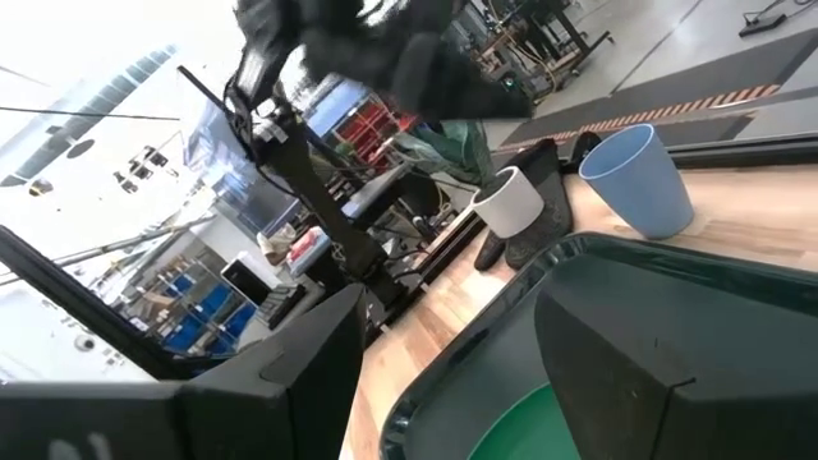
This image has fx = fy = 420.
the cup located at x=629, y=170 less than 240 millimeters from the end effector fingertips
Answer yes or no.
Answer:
no
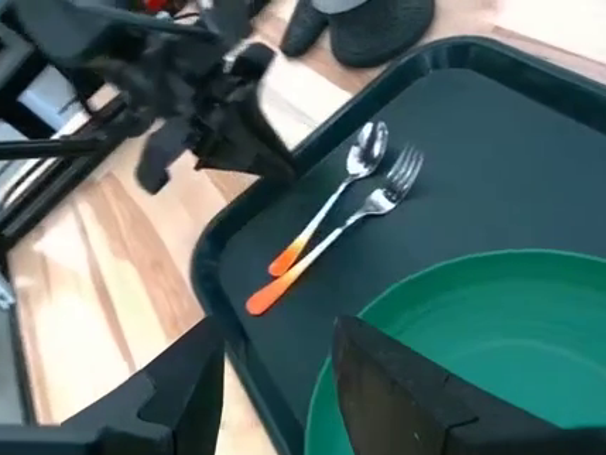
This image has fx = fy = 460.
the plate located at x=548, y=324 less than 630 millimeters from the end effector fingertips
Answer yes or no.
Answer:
yes
